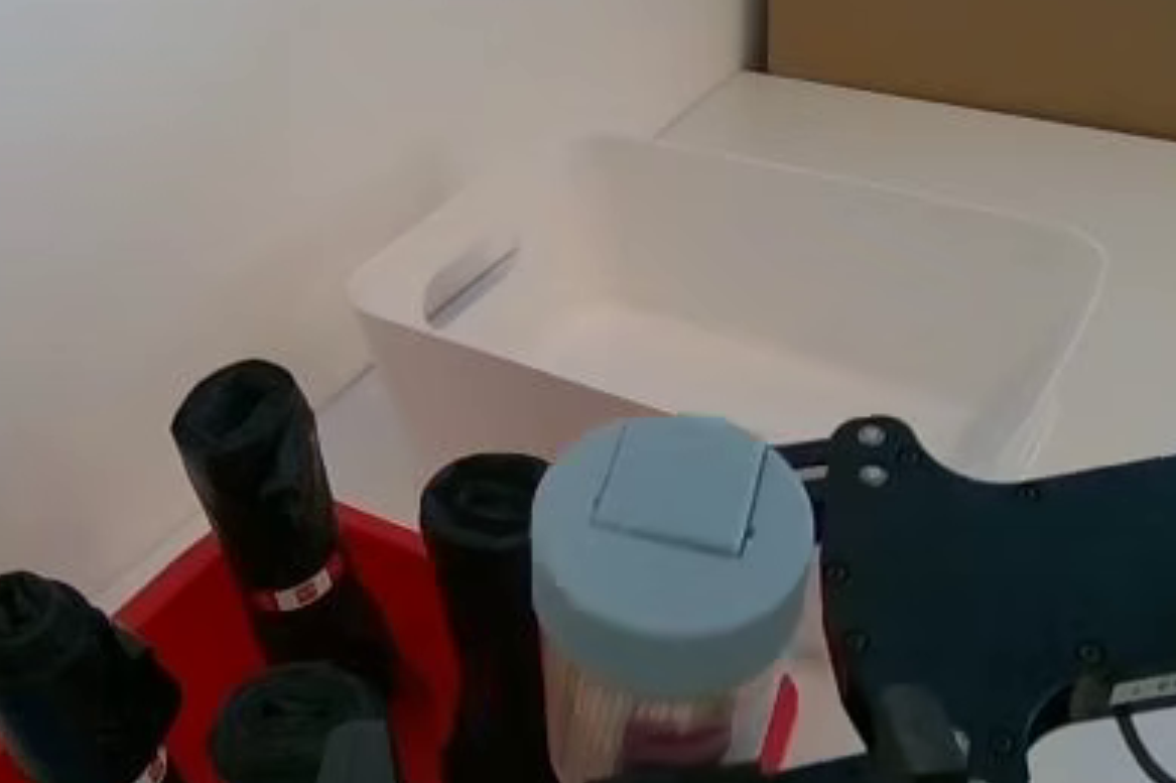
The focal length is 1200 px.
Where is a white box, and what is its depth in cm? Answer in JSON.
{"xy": [603, 279], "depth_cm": 68.6}
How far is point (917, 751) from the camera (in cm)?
18.0
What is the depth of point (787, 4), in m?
0.971
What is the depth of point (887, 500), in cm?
24.5
